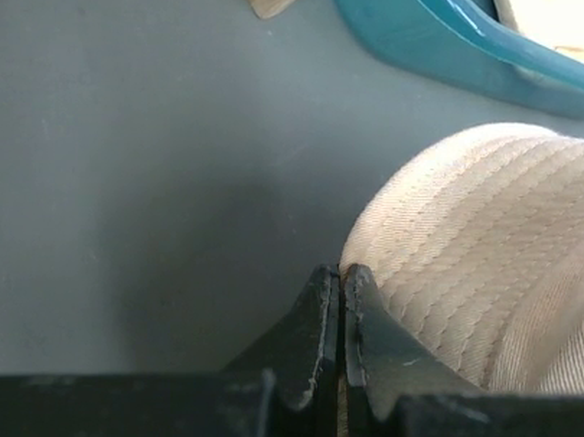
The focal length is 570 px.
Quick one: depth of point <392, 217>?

16 centimeters

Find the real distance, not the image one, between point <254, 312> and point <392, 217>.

11 centimeters

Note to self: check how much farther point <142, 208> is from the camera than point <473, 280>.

8 centimeters

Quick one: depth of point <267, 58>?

28 centimeters

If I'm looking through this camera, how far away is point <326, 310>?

11 centimeters

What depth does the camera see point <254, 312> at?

26 centimeters

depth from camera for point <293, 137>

28 centimeters

